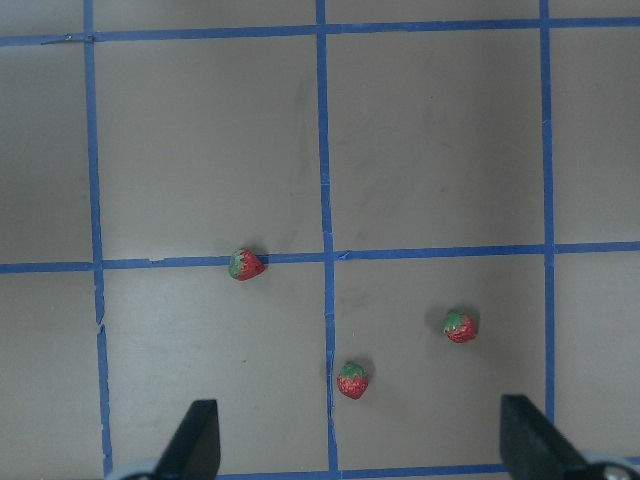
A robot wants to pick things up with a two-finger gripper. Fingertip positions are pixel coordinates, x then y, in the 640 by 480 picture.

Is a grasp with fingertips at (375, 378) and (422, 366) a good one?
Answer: No

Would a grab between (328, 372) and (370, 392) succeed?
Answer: Yes

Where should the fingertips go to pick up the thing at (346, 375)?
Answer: [[328, 383], [375, 371]]

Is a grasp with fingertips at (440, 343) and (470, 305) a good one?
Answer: Yes

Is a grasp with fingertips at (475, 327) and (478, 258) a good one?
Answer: No

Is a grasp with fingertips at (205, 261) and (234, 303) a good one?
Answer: No

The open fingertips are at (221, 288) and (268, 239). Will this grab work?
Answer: Yes

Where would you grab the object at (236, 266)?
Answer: [[230, 243], [260, 285]]

